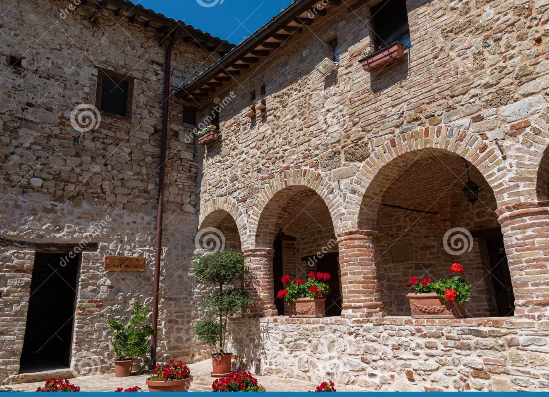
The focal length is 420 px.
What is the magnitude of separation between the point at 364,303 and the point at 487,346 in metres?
1.84

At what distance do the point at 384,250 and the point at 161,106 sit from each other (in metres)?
6.41

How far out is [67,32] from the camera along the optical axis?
9417 mm

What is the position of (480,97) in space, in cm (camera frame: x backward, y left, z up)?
(-565, -277, 136)

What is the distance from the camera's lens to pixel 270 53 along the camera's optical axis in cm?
903

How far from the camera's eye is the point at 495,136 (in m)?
5.40

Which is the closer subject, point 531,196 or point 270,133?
point 531,196

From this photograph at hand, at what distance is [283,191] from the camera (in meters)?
8.34

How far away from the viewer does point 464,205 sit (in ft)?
28.5

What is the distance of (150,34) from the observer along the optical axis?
1058cm

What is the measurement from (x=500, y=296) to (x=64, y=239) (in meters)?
8.71

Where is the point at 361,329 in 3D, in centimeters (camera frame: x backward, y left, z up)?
(-636, -131, -197)

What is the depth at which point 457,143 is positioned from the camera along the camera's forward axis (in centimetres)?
575

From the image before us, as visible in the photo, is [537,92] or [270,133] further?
[270,133]

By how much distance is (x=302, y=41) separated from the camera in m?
8.43

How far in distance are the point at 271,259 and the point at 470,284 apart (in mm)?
3945

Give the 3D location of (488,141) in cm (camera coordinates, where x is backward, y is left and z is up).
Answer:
(-546, -277, 74)

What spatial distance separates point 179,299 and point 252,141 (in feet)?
13.1

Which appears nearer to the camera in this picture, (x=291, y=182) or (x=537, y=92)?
(x=537, y=92)

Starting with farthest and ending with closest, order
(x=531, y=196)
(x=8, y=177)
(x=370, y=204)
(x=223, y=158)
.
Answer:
(x=223, y=158) → (x=8, y=177) → (x=370, y=204) → (x=531, y=196)

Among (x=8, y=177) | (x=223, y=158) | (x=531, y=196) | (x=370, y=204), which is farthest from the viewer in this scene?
(x=223, y=158)

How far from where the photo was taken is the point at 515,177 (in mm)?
5135

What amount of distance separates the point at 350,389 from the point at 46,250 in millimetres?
6249
